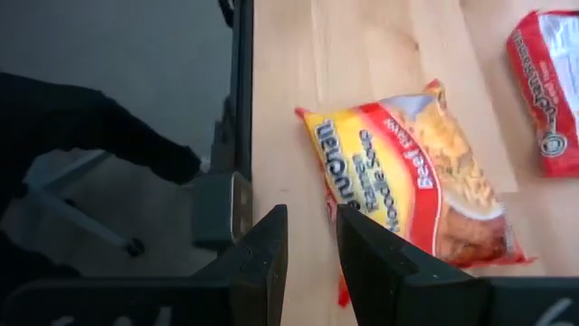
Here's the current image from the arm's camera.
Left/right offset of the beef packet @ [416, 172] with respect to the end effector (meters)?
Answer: 0.069 to the right
